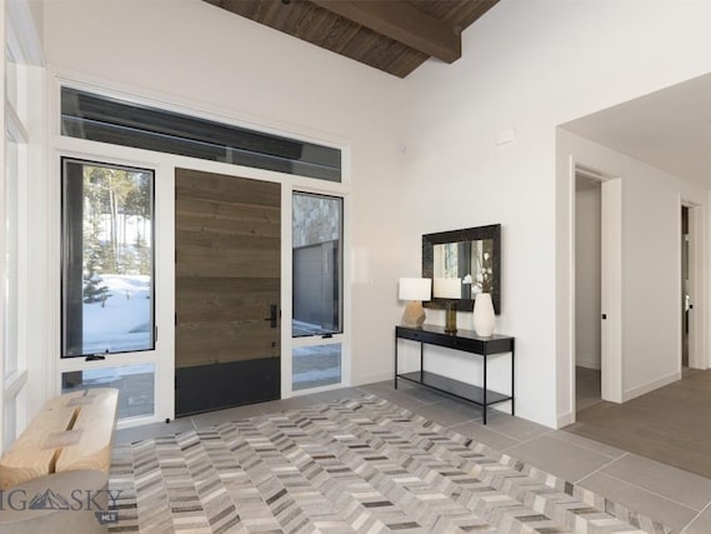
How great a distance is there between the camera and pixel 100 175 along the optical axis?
3426mm

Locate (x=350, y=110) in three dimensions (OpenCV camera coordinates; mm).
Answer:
(-52, -1897, 4737)

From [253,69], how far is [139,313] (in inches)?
105

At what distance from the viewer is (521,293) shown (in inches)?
144

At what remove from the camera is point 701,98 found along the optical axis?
2.78 meters

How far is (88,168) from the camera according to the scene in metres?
3.37

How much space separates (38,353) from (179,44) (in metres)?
2.91

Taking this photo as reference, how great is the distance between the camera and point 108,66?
3.38 m

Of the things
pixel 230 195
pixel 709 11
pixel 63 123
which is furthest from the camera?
pixel 230 195

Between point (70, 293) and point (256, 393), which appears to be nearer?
point (70, 293)

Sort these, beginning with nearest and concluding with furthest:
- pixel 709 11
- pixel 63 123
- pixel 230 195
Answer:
pixel 709 11 < pixel 63 123 < pixel 230 195

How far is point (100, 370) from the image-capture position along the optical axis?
341cm

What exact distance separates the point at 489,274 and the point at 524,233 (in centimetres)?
55

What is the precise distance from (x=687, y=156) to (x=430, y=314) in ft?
10.8

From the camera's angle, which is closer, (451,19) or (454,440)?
(454,440)

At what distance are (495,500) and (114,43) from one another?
4.51m

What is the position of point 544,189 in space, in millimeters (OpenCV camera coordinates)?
(1701, -697, 3434)

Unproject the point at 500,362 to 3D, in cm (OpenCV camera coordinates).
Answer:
(145, 95, 383)

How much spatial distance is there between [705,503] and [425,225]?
3460mm

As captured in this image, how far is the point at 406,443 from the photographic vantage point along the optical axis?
3091 millimetres

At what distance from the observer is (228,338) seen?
3941 millimetres

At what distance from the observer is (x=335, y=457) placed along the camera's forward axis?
2.87 metres

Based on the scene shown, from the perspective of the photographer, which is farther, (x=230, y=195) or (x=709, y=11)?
(x=230, y=195)
